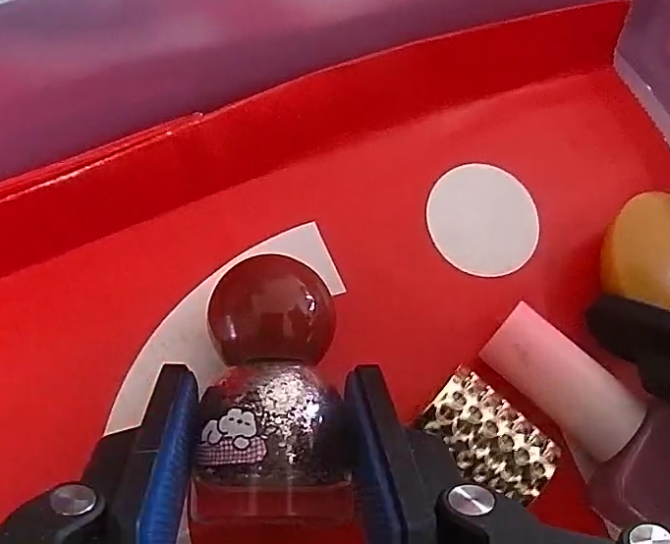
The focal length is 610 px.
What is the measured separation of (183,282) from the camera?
5.38 inches

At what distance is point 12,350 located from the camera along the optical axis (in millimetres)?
124

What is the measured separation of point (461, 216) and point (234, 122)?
2.47 inches

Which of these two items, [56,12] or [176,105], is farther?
[176,105]

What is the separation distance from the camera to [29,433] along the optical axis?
11.9 centimetres

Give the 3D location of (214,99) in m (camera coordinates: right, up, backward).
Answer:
(-0.026, 0.038, -0.127)

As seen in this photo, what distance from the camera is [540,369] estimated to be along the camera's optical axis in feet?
0.420

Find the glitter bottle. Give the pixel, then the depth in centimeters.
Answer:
[268,390], 10.5 centimeters

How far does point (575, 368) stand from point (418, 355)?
0.120ft

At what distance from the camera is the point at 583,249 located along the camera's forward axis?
15.5 centimetres

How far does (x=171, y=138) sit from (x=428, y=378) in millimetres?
78

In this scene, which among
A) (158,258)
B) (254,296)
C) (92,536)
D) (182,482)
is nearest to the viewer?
(92,536)

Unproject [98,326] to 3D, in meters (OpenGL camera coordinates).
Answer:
(-0.053, -0.013, -0.130)

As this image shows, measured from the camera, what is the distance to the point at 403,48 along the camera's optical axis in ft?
0.451

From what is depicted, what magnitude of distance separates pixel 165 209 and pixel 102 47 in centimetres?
4.7

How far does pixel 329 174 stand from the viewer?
0.495ft

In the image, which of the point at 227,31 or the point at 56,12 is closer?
the point at 56,12

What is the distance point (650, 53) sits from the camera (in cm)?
17.8
